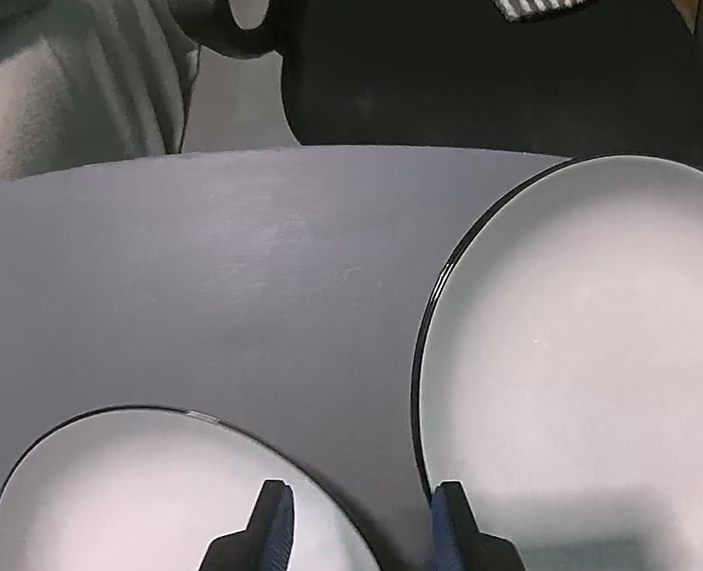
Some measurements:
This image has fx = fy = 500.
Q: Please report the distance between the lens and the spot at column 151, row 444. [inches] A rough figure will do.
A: 6 inches.
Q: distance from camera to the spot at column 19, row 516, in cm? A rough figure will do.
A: 16 centimetres.
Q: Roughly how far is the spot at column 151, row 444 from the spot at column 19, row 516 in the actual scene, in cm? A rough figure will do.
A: 8 centimetres.
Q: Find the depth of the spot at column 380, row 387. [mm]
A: 188 millimetres.
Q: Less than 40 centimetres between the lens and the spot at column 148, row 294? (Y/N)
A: Y.
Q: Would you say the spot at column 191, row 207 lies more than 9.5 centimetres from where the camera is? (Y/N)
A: Y.
